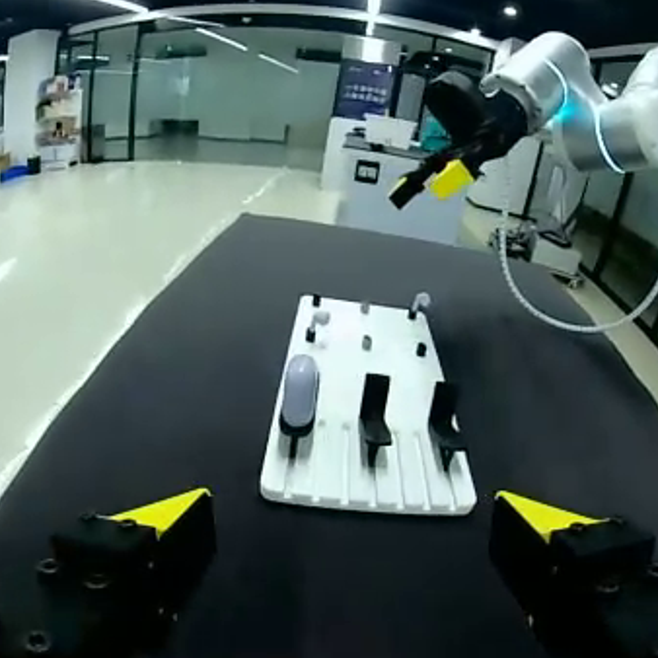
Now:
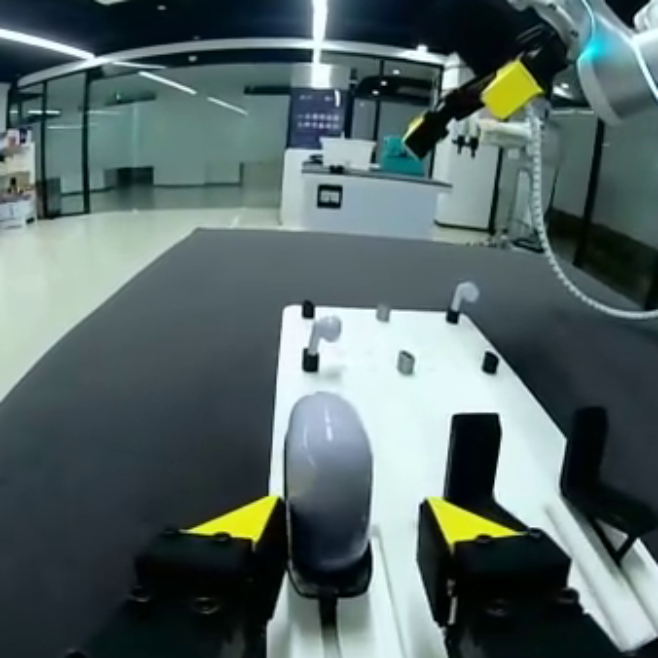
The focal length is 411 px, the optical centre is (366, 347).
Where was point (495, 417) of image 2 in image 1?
[387, 378]
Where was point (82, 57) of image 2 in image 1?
[136, 10]
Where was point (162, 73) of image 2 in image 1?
[215, 29]
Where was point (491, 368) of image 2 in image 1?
[422, 354]
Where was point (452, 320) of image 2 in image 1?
[411, 316]
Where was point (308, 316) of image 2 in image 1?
[316, 304]
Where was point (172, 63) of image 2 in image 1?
[226, 22]
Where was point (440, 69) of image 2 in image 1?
[492, 52]
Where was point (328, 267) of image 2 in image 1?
[341, 262]
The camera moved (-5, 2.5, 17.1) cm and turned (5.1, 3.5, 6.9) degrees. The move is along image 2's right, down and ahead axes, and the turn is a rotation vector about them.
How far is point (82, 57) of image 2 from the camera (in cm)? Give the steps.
Match in image 1: (136, 10)
Lens distortion: too large to triangulate
Depth: about 315.1 cm
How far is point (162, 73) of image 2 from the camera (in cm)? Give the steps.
Match in image 1: (215, 29)
Lens distortion: too large to triangulate
Depth: about 361.1 cm
